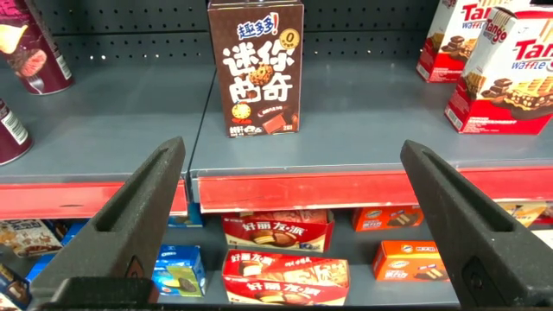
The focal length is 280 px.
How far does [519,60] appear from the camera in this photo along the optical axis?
0.934ft

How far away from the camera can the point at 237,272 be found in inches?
20.56

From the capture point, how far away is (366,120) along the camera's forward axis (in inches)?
14.53

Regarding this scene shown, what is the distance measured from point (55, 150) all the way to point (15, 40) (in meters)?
0.185

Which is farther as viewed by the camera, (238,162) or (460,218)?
(238,162)

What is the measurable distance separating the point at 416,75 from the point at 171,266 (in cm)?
54.5

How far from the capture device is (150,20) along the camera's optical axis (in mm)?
460

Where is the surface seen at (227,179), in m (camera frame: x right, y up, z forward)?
(-0.051, -0.026, 0.296)

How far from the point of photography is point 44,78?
423 millimetres

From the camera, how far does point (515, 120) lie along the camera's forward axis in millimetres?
328

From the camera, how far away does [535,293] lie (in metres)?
0.062

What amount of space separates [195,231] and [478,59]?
642 mm

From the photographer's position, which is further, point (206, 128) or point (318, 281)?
point (318, 281)

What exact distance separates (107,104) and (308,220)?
427 mm

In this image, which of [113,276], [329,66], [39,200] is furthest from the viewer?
[329,66]

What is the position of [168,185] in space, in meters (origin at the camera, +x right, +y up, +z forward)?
(-0.039, -0.011, 0.103)

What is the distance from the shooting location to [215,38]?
26.6cm
